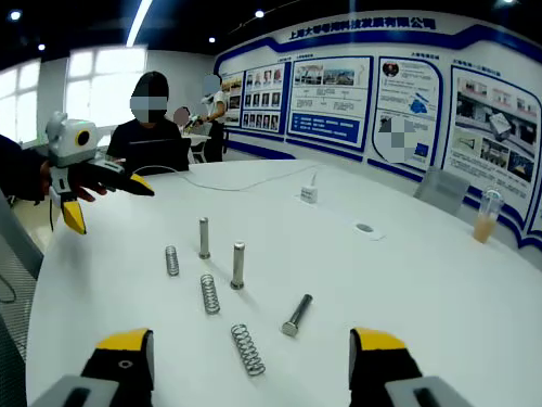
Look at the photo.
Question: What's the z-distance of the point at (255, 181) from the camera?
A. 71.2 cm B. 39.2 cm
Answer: A

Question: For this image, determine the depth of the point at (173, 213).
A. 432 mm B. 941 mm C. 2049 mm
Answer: A

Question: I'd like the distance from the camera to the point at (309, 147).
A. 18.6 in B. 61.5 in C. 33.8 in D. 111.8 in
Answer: D

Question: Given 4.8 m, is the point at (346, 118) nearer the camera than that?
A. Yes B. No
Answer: A

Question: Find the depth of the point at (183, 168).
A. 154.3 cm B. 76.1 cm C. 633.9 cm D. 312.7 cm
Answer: B

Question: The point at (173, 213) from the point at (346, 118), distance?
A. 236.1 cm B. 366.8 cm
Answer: A

